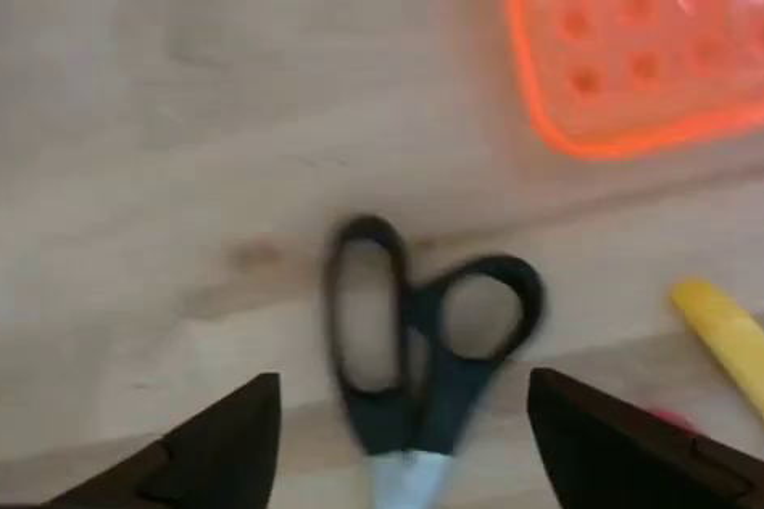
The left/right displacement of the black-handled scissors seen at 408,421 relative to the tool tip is 9 millimeters to the right.
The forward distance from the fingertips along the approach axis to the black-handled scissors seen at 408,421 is 61 millimeters.
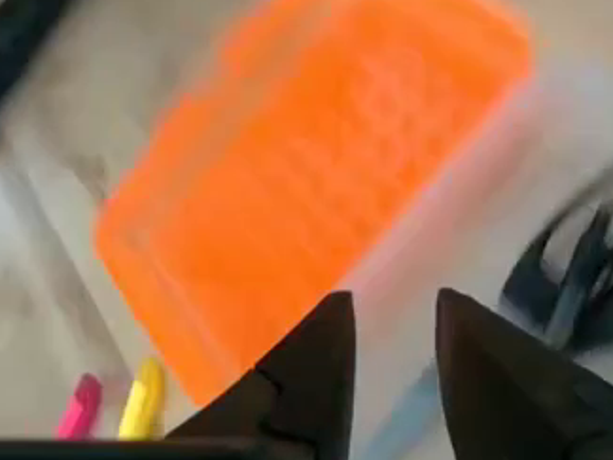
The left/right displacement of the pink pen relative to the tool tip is 158 millimeters to the left.
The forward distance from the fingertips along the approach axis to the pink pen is 185 millimeters.
